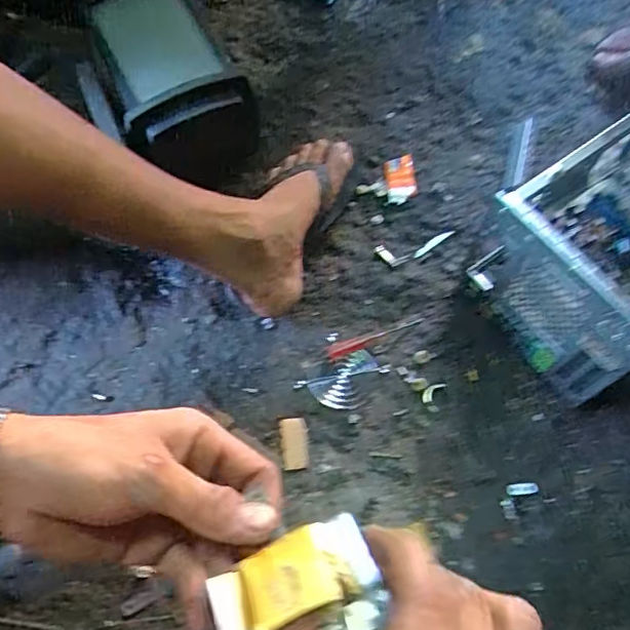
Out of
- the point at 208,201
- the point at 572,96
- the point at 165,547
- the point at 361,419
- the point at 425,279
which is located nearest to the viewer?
the point at 165,547

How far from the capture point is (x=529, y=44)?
2.770ft

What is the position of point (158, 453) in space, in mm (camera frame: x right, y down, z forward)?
(-72, 63, 265)

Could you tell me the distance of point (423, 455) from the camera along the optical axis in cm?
60.7

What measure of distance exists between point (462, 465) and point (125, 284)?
1.401 ft

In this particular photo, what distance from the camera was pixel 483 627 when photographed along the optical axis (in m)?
0.193

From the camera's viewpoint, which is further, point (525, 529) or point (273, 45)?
point (273, 45)

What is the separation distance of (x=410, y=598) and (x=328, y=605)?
0.156 feet

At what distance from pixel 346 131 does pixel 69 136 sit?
0.404 meters

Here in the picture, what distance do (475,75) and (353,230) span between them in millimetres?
311

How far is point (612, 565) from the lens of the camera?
56.2 cm

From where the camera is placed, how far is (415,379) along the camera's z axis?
2.108 feet

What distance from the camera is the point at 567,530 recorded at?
57.6cm

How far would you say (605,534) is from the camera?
1.892 ft

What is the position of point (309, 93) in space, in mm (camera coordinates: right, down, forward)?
(-8, -317, 828)

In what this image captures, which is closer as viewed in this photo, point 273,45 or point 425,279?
point 425,279

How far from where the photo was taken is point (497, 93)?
80.9 centimetres

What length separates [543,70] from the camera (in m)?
0.828

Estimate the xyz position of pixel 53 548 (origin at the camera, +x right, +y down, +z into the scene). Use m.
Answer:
(-0.127, 0.113, 0.280)

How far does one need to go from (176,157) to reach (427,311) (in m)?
0.336

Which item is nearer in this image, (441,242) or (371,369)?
(371,369)

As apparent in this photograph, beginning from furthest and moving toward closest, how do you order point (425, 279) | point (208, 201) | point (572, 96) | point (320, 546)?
point (572, 96)
point (425, 279)
point (208, 201)
point (320, 546)

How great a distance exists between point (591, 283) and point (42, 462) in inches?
17.78
